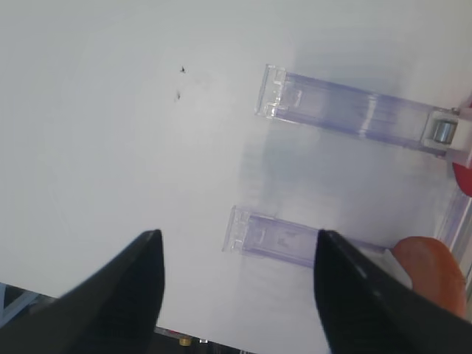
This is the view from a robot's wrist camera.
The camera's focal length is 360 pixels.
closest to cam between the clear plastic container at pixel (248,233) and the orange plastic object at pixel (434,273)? the orange plastic object
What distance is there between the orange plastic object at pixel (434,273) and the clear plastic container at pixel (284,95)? about 154 millimetres
